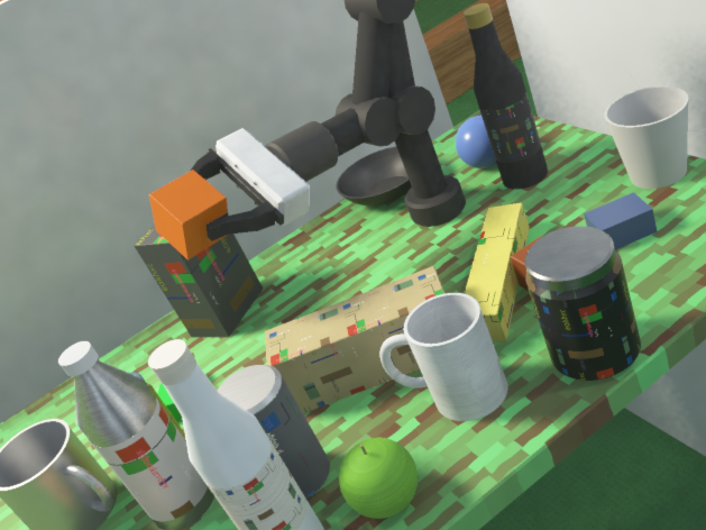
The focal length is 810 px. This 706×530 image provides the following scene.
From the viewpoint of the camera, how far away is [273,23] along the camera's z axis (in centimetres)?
120.5

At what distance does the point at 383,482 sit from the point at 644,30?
701mm

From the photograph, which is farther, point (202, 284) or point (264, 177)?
point (202, 284)

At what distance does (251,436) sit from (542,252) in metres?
0.29

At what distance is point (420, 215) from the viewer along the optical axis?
3.387 feet

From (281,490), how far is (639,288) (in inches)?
16.11

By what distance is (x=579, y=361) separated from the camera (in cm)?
71.4

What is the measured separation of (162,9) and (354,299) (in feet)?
1.78

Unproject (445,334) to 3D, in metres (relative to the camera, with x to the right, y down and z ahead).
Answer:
(0.088, 0.066, 0.776)

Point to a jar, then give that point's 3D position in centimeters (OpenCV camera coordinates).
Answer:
(583, 302), at (19.1, 3.1, 67.4)

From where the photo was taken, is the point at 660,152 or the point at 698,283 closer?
the point at 698,283

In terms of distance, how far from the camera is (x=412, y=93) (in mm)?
950

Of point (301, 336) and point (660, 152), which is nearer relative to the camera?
point (301, 336)

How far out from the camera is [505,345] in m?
0.81

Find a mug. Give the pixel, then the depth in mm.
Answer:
[55, 490], 778 mm

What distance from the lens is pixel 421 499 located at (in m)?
0.69

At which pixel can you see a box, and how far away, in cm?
(202,283), 97.0 cm

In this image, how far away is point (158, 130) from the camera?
1171mm

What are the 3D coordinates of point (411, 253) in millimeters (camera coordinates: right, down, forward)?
(73, -15, 1009)

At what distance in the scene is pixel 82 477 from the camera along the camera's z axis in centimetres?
76.8
